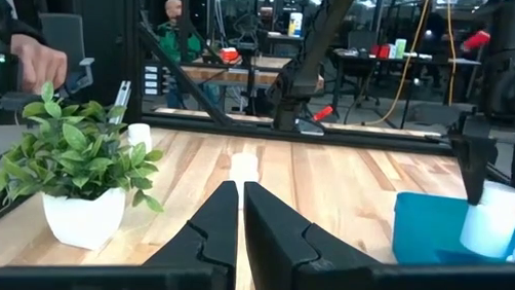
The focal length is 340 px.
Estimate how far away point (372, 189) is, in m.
0.543
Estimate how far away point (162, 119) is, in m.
0.811
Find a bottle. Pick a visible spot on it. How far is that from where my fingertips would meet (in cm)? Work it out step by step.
Where the fingertips would meet: at (248, 201), depth ≈ 10.9 cm
Bottle: at (491, 215), depth ≈ 33.6 cm
Forward = object depth - fingertip depth = 33.6 - 10.9 = 22.7 cm
Right of the fingertips ≈ 27.1 cm
Down from the fingertips ≈ 5.4 cm
Distance = √(forward² + right² + down²) = √(22.7² + 27.1² + 5.4²) = 35.8 cm
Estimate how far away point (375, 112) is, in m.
3.580
